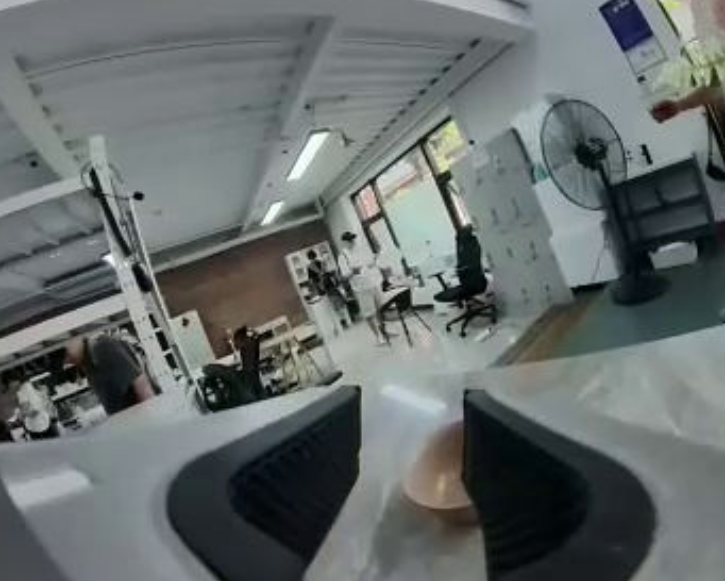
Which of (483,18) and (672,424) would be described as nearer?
(672,424)

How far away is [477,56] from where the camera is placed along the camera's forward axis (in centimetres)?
266.3

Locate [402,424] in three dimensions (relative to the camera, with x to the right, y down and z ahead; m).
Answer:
(0.058, 0.206, 0.484)

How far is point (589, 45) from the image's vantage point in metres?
1.80

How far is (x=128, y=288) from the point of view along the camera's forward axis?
0.95 metres

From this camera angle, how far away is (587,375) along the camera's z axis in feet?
1.16

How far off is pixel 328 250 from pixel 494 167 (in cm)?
321.2

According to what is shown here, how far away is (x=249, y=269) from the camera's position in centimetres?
513.8

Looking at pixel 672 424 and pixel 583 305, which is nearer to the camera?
pixel 672 424

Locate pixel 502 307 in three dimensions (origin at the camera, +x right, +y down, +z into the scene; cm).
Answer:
(157.0, 22.6, 344.3)

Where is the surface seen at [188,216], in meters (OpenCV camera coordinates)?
(-2.657, -1.043, 4.580)

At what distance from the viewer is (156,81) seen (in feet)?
5.88

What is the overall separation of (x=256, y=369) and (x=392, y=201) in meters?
3.22

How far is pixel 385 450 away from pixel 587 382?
281mm

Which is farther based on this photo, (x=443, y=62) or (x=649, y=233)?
(x=443, y=62)

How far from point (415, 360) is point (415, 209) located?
248.6 centimetres

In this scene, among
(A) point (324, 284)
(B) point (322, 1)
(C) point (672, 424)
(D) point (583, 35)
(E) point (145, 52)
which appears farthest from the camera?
(A) point (324, 284)

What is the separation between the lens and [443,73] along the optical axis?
3115 millimetres

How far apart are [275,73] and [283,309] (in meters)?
3.69

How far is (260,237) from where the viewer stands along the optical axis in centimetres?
518.7

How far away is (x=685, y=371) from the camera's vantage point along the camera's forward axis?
0.819 ft

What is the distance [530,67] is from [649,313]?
2.45 m

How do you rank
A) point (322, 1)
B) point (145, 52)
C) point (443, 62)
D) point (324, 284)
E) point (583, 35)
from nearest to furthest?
1. point (322, 1)
2. point (145, 52)
3. point (583, 35)
4. point (443, 62)
5. point (324, 284)
